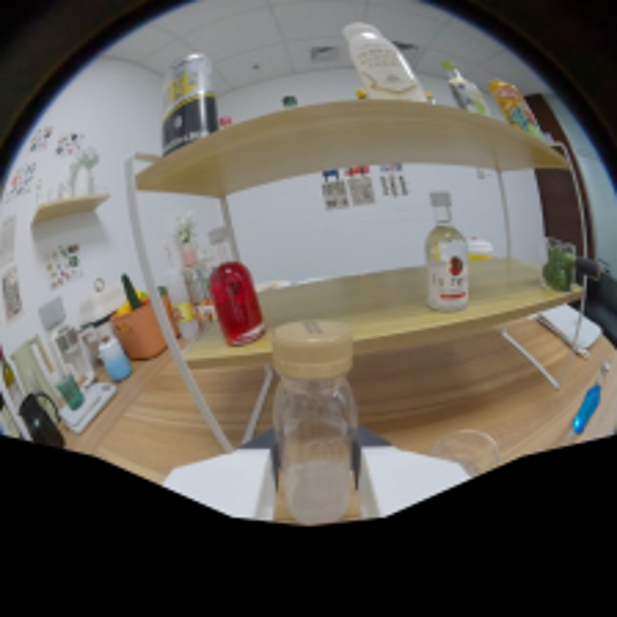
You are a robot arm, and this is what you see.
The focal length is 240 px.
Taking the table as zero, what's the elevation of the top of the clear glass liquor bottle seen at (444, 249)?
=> 9.9 inches.
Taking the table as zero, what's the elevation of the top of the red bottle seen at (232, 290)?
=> 9.8 inches.
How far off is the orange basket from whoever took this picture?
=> 21.4 inches.
